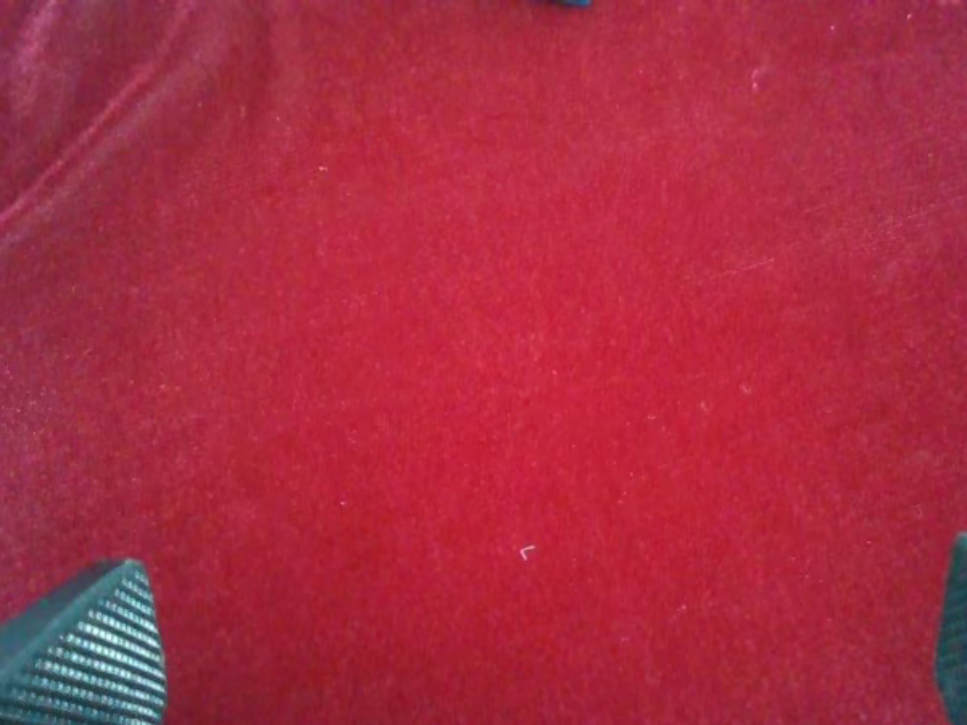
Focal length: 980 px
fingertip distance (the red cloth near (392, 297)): 0.259 metres
